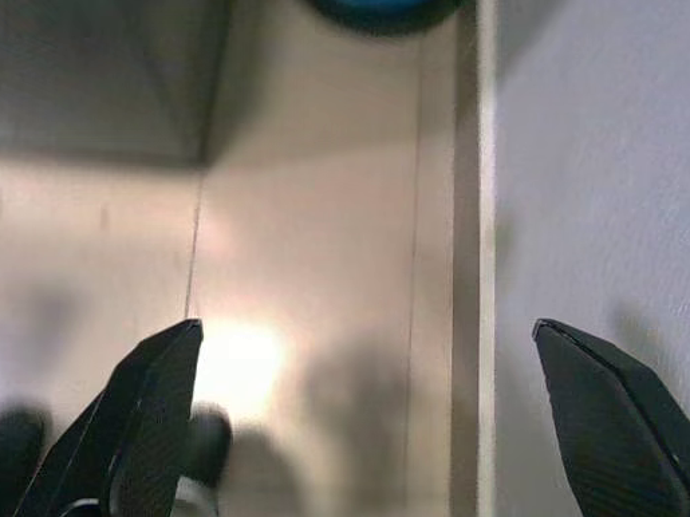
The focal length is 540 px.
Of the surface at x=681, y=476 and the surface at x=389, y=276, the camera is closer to the surface at x=681, y=476.
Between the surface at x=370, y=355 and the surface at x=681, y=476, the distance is 62.7 cm.
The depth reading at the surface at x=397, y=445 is 67.2 cm.
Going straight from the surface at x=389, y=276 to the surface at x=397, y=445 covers 21.1 cm.
